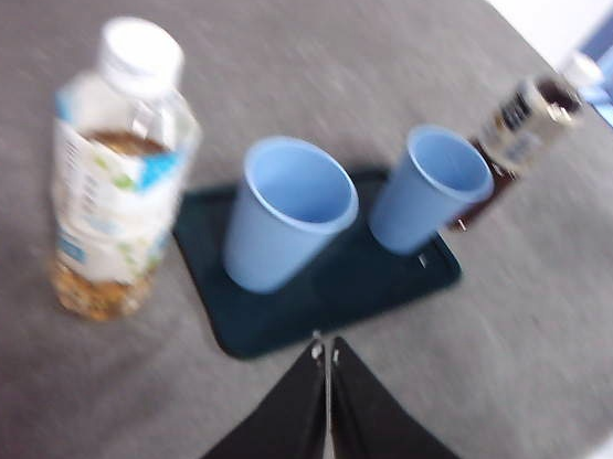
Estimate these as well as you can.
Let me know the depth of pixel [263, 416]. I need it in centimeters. 8.6
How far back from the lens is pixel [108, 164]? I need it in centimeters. 23.8
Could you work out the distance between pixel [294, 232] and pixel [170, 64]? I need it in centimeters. 14.3
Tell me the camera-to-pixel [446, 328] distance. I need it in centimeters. 47.4
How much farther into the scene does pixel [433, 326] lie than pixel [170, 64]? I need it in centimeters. 24.4
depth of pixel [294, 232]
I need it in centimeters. 33.6
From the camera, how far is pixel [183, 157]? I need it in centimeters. 25.6
